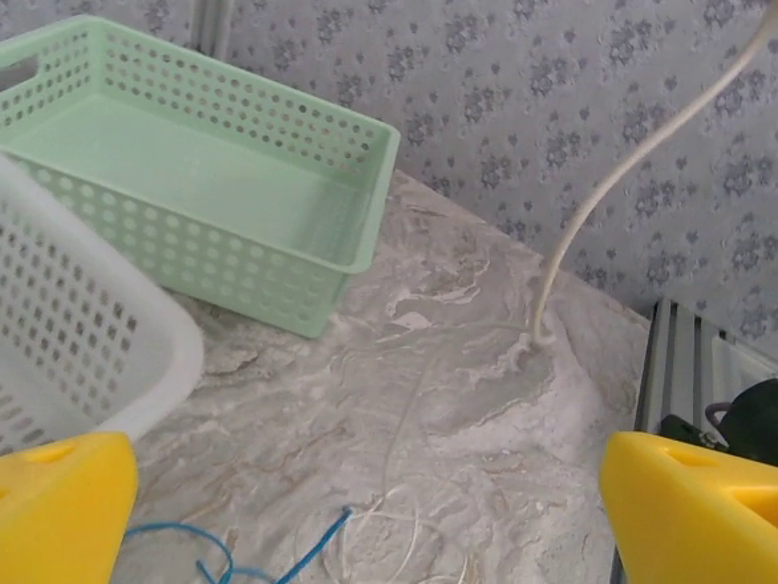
For alignment with the white basket at <56, 344>, is a left correction of the hand required? Reply YES or NO.
=> YES.
Would moving the gripper 30 centimetres in its pointing direction leave it still before the white basket at <56, 344>? Reply YES or NO.
=> NO.
